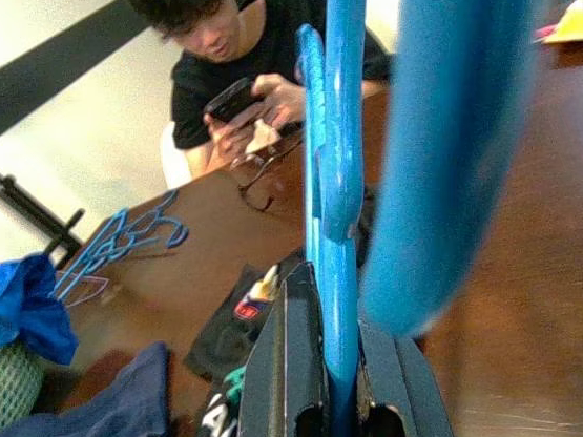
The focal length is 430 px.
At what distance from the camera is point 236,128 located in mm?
691

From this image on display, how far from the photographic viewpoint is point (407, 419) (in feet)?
0.210

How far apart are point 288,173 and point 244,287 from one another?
0.210 m

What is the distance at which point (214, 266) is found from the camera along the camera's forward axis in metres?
0.502

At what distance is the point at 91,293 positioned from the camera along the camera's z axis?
0.683 m

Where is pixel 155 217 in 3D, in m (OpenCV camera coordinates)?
(-0.247, -0.002, 0.771)

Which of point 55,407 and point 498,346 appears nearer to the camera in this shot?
point 498,346

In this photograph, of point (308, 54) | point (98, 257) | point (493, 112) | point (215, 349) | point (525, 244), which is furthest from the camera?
point (98, 257)

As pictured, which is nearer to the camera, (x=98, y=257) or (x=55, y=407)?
(x=55, y=407)

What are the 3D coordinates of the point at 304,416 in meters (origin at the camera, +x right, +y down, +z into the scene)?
(0.002, 0.030, 0.065)

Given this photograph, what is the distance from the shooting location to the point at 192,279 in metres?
0.510

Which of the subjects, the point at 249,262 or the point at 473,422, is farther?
the point at 249,262

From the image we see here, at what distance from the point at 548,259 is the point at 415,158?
0.772 feet

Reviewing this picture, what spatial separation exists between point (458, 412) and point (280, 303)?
17.9 centimetres

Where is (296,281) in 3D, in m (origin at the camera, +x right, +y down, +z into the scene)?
(0.001, 0.013, 0.090)

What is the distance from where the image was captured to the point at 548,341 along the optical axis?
0.216m

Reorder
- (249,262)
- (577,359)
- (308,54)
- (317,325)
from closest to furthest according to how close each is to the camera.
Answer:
(317,325) → (308,54) → (577,359) → (249,262)

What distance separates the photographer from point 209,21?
2.483ft

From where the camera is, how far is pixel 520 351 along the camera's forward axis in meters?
0.221

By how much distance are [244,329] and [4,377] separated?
1.009 ft

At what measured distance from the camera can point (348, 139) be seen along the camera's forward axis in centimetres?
6.5

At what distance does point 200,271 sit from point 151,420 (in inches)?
8.15

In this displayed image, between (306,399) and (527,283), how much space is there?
0.745 ft
